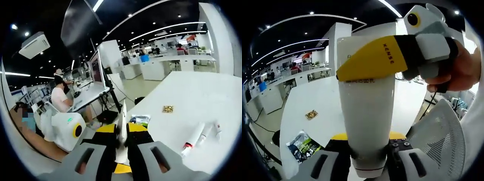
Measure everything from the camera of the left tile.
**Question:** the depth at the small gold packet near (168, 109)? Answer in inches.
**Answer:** 16 inches

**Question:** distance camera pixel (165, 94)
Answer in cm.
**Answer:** 54 centimeters

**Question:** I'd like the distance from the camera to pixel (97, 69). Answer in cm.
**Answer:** 49 centimeters

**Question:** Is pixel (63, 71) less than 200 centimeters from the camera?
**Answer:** nope

